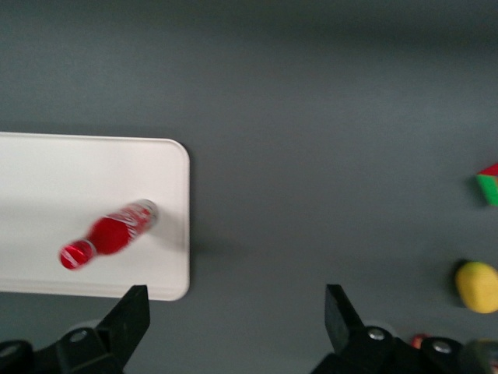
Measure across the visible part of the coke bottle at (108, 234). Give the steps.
Actual size: about 4.6 cm
Edge pixels: (98, 219), (119, 250)
Apparent size = sqrt((119 - 98)^2 + (250 - 219)^2) = 37 px
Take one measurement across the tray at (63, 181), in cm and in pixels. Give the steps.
Actual size: about 27.1 cm
Edge pixels: (91, 295), (97, 136)
Apparent size = sqrt((97 - 91)^2 + (295 - 136)^2) = 159 px
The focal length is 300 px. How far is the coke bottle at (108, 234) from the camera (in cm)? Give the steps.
Distance = focal length * actual size / apparent size = 300 * 4.6 / 37 = 37.3 cm
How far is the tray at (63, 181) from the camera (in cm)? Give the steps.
Distance = focal length * actual size / apparent size = 300 * 27.1 / 159 = 51.1 cm
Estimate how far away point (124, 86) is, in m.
0.463
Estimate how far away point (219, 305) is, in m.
0.511
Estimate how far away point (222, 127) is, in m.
0.469
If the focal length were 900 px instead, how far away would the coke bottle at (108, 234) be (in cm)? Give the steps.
Distance = focal length * actual size / apparent size = 900 * 4.6 / 37 = 111.9 cm
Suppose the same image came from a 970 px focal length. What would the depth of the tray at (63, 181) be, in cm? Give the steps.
Distance = focal length * actual size / apparent size = 970 * 27.1 / 159 = 165.3 cm
